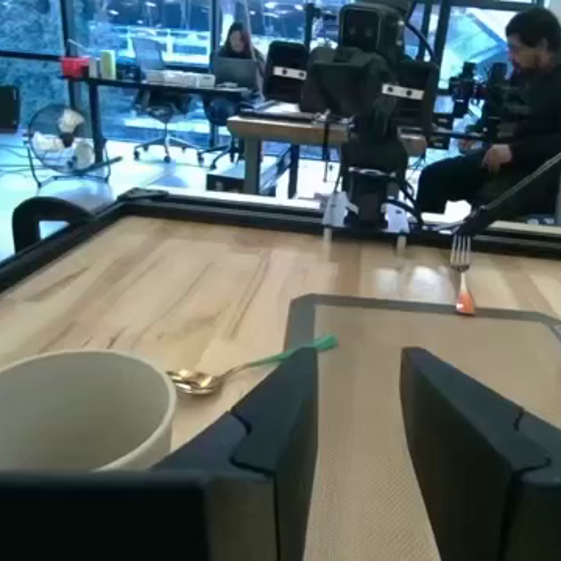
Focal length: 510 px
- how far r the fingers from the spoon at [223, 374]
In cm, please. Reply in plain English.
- The distance separating the spoon at [223, 374] from the fingertips is 31.6 centimeters.
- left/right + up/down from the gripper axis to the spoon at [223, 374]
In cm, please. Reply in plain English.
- To line the gripper up with the spoon at [223, 374] in its own frame, it should move 8.7 centimeters left and 15.2 centimeters down.
